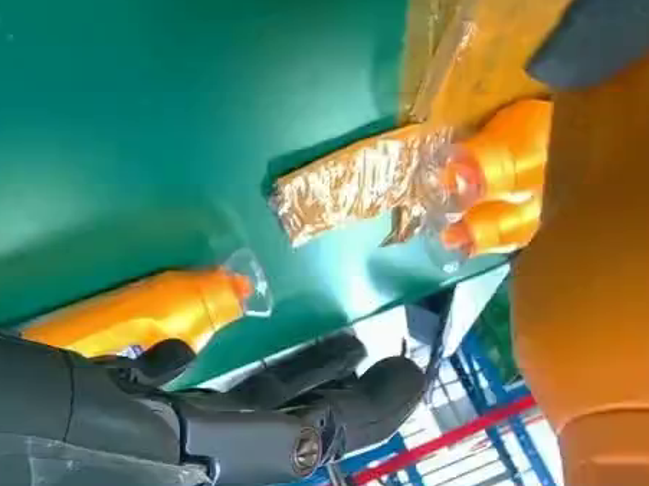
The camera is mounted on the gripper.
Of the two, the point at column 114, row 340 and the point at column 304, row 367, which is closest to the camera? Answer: The point at column 114, row 340, by the look of it.
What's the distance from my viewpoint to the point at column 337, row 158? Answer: About 46.9 centimeters.
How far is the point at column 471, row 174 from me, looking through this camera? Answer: The depth is 49.3 centimeters.
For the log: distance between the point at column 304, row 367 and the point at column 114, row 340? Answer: Best guess: 43.1 centimeters.
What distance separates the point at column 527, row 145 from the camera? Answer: It's roughly 48.6 centimeters from the lens.
